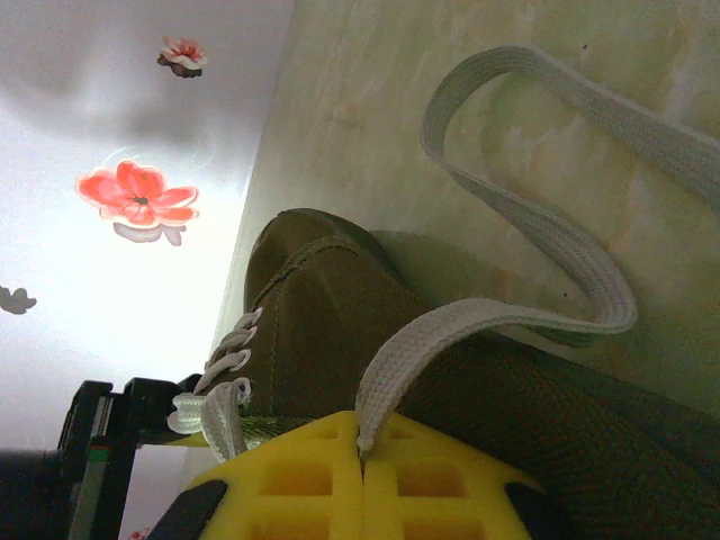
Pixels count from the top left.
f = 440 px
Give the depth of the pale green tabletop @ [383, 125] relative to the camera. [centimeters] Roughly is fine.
Roughly 21 centimeters.
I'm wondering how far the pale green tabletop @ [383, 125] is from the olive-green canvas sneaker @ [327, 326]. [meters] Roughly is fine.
Roughly 0.12 meters.
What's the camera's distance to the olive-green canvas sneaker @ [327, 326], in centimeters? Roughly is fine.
Roughly 14 centimeters.
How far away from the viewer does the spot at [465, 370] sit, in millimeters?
Roughly 83 millimeters.
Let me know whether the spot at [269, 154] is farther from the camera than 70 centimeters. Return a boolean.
False
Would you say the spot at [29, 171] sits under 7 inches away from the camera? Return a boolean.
False
